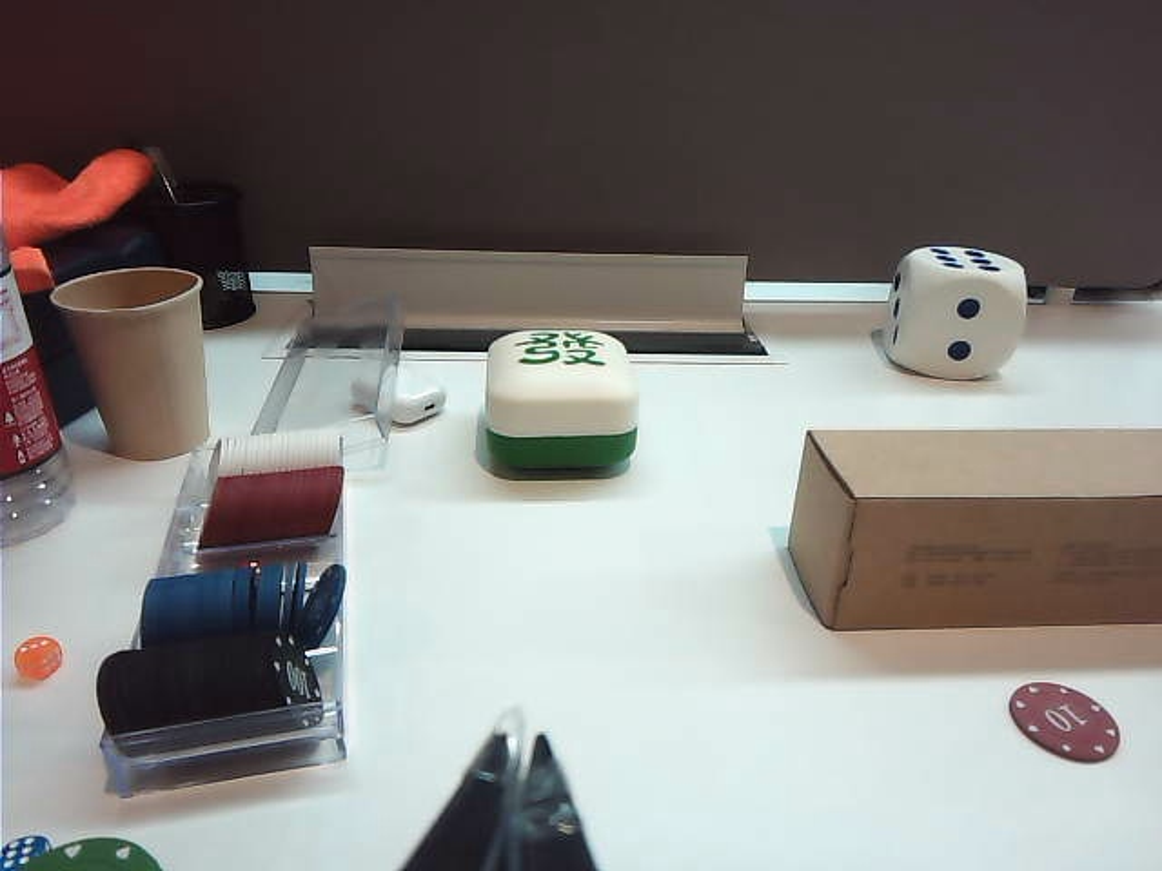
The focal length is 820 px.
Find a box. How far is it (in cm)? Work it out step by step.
Position in the image: (979, 527)
Edge pixels: (974, 431), (975, 627)
Apparent size = √((975 - 974)² + (627 - 431)²) = 196 px
Real size ≈ 9.0 cm
Distance from the camera = focal length × real size / apparent size = 820 × 9.0 / 196 = 37.7 cm
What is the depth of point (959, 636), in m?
0.363
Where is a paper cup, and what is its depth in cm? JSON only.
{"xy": [137, 356], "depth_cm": 44.1}
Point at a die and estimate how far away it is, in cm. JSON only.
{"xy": [957, 309], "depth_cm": 59.6}
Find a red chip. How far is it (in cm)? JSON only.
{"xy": [1063, 721], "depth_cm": 31.9}
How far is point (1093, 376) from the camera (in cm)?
63.4
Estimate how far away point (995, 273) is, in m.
0.593
